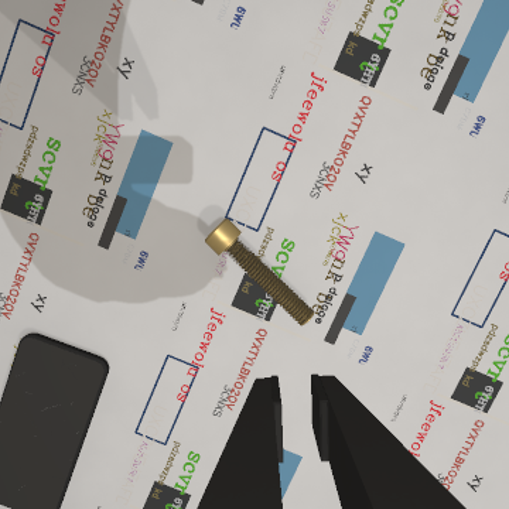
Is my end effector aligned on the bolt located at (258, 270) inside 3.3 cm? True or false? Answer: True.
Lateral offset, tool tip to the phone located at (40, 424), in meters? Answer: Left 0.187 m.
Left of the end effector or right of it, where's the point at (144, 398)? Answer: Left.
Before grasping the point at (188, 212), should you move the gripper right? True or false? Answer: False.
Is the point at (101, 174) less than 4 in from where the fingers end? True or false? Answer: False.
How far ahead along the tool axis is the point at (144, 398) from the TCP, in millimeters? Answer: 198 mm.
